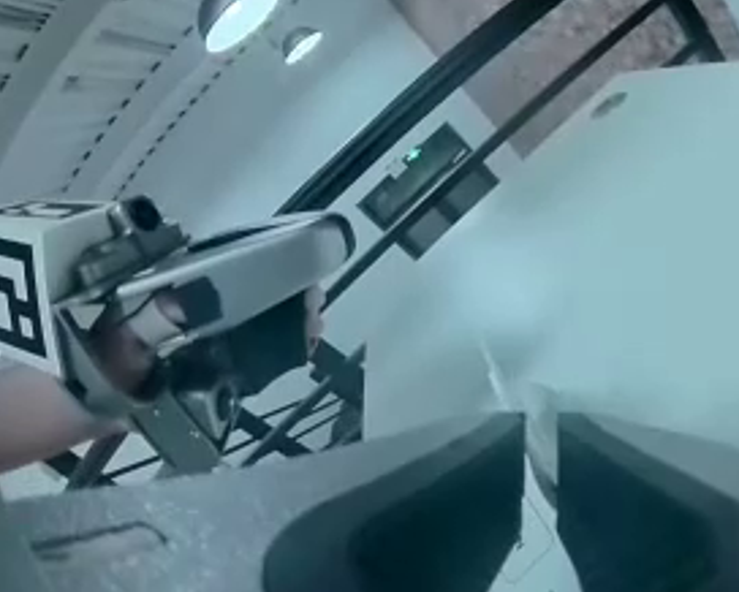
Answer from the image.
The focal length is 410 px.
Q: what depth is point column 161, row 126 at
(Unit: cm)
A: Point column 161, row 126 sits about 535 cm away.
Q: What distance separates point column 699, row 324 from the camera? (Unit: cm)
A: It's about 19 cm away.
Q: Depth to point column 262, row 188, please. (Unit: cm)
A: It's 592 cm away.
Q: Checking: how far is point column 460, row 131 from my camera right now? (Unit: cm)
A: 550 cm, roughly.
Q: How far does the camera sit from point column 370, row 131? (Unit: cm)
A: 91 cm or so.
